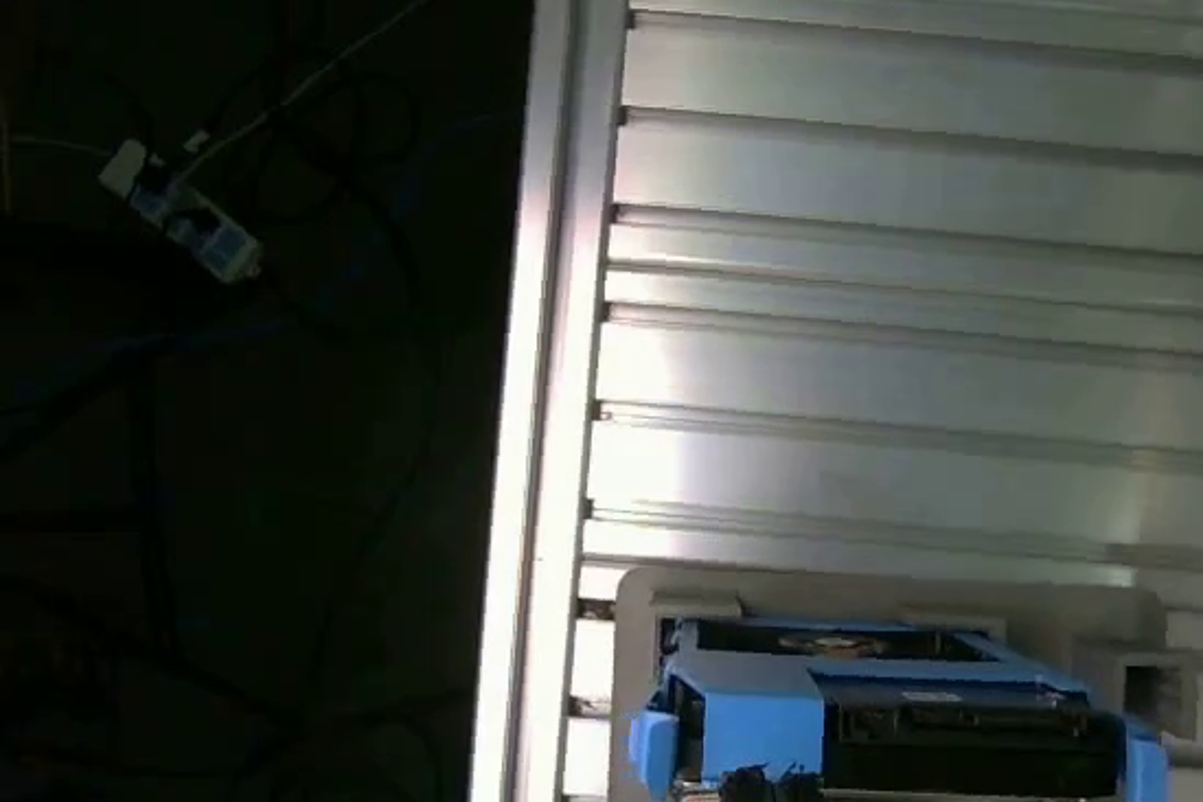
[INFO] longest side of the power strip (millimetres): 237
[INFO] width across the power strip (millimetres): 69
